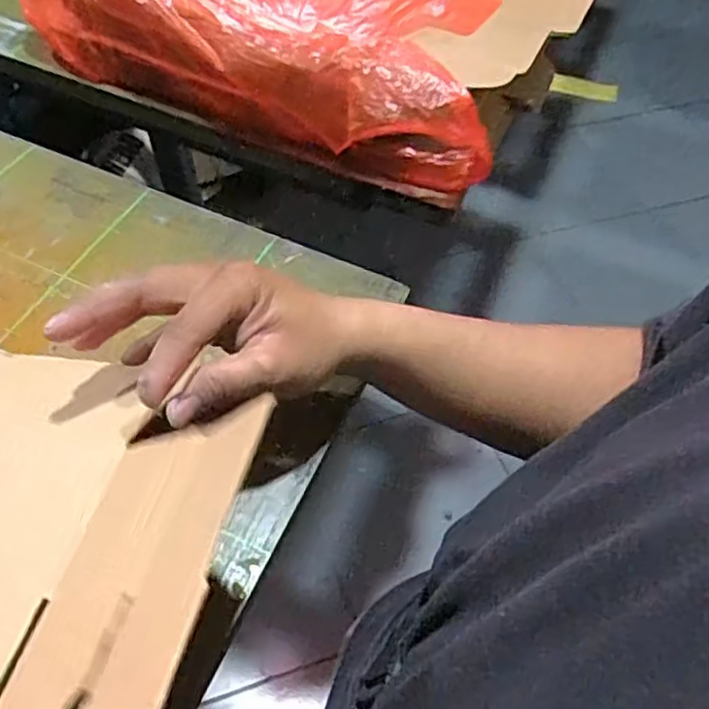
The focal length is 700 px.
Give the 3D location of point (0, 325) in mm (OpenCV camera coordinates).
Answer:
(-209, -17, 395)

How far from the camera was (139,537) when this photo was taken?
26.2 centimetres

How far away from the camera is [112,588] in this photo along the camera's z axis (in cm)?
25.1

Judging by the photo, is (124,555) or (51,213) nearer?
(124,555)

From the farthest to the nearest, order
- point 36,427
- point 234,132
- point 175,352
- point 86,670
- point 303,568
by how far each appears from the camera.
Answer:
point 303,568 → point 234,132 → point 36,427 → point 175,352 → point 86,670

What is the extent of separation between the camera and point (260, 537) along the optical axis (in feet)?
1.13

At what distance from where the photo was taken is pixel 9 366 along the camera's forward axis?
0.38m

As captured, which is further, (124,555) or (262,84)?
(262,84)

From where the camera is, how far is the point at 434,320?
359mm

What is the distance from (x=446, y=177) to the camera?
19.96 inches

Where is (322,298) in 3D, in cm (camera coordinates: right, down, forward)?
(-1.6, -2.7, 33.7)

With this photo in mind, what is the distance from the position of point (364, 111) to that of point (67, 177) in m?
0.21

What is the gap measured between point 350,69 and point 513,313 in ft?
5.20

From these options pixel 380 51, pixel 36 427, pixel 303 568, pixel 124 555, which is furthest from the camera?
pixel 303 568

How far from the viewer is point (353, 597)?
1.16m

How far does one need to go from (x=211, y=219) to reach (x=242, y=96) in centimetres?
10.2

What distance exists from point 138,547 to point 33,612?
59 millimetres

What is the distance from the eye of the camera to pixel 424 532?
1183 mm

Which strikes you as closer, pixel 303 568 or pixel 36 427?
pixel 36 427

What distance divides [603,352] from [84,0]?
0.45 metres

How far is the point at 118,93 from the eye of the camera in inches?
21.81

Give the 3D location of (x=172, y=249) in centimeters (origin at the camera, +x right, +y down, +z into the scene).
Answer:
(-12.0, -6.9, 45.0)

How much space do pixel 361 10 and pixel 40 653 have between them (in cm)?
48.1
